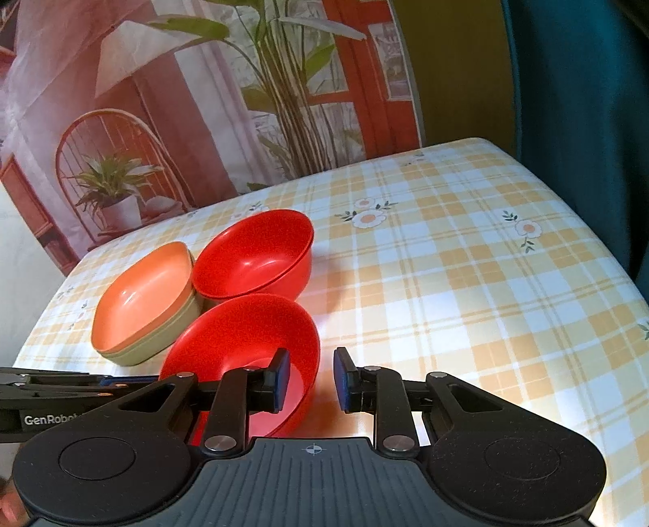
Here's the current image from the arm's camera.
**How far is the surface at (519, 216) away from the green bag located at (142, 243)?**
I'd need a view that shows the green bag, and this one doesn't.

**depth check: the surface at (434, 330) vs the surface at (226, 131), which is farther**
The surface at (226, 131).

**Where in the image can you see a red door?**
(370, 88)

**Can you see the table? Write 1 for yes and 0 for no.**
1

